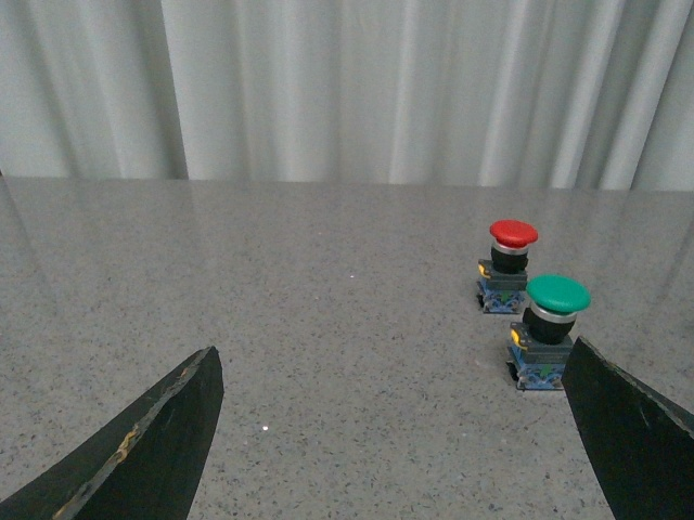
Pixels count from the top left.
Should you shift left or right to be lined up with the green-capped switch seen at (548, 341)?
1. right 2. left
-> 1.
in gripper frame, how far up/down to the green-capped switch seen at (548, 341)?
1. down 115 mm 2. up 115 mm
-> 1.
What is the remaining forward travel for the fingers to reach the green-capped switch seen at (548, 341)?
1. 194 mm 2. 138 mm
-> 2.
